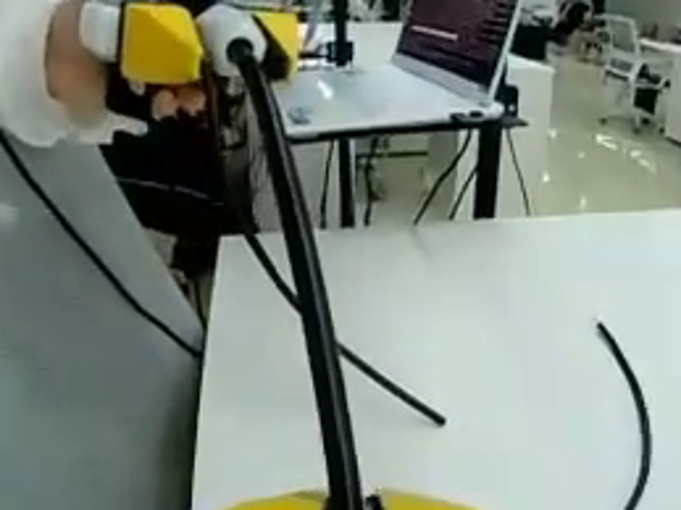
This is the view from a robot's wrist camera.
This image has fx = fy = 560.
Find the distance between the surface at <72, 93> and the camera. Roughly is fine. Approximately 29 centimetres.
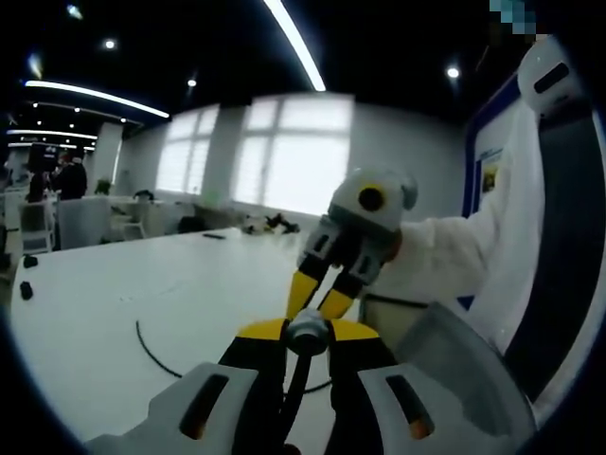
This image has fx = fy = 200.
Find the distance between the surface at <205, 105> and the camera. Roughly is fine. Approximately 281 centimetres.
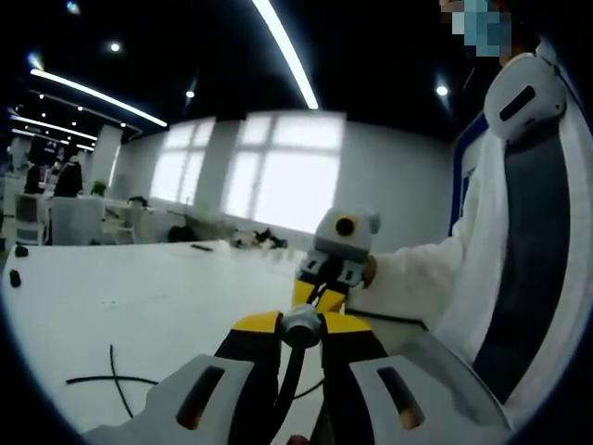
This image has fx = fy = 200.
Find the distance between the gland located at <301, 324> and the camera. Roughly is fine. Approximately 9 centimetres.
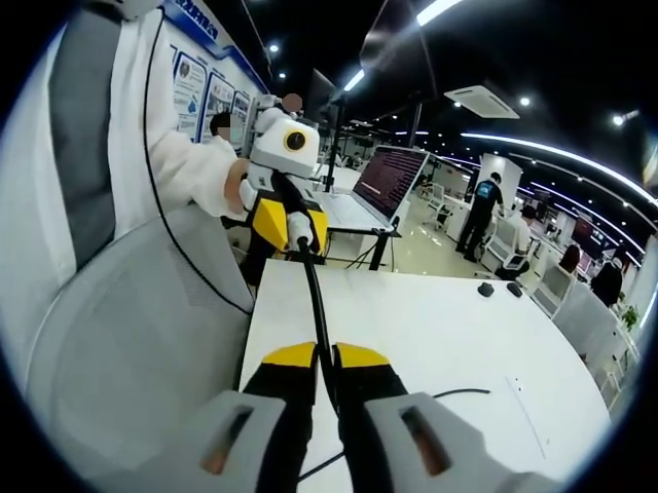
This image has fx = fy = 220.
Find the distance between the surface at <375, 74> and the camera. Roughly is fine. Approximately 57 centimetres.
